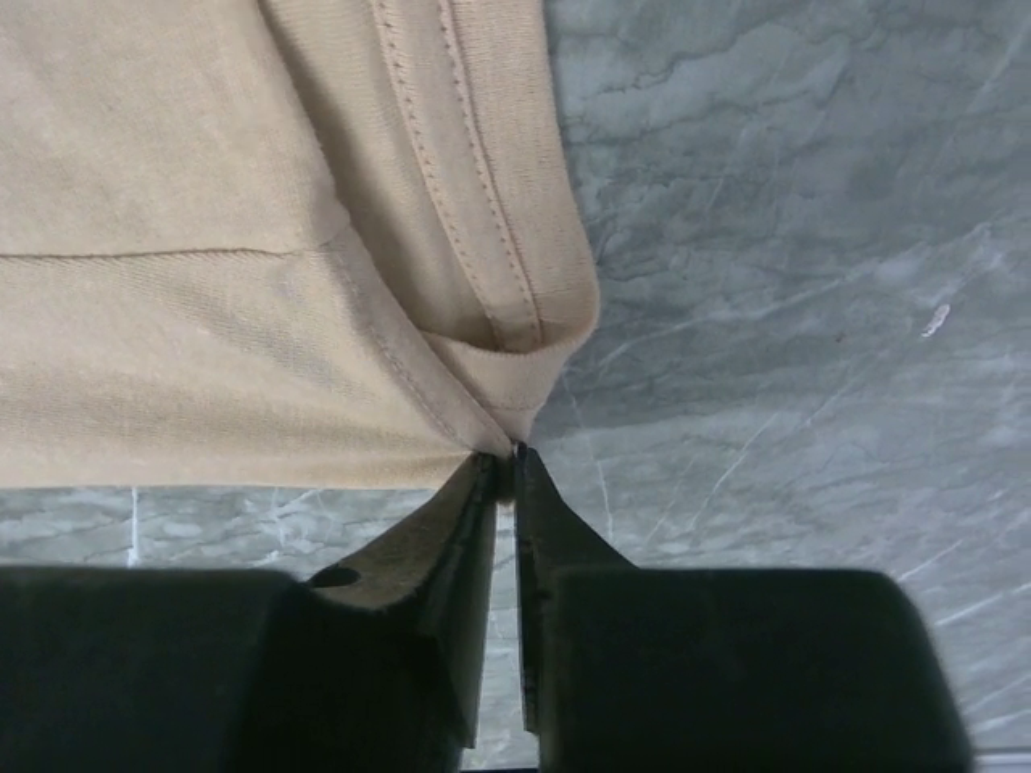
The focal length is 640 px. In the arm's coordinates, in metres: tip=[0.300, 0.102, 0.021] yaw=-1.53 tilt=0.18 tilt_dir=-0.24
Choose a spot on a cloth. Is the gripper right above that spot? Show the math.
Cloth: pixel (295, 256)
Going straight down, the gripper lands at: (505, 461)
Offset right in the picture ≈ -0.038 m
Offset up in the picture ≈ 0.053 m
Picture right, in the arm's axes = (cos(yaw), sin(yaw)) = (cos(-1.53), sin(-1.53)) = (0.041, -0.999)
Picture up, in the arm's axes = (-sin(yaw), cos(yaw)) = (0.999, 0.041)
Move = offset right × picture right + offset up × picture up = -0.038 × (0.041, -0.999) + 0.053 × (0.999, 0.041) = (0.051, 0.040) m
New position = tip + move = (0.300, 0.102) + (0.051, 0.040) = (0.351, 0.142) m
Distance to move = √(0.051² + 0.040²) = 0.065 m
Lined up (within 0.02 m)? 0.065 ≥ 0.02, so no
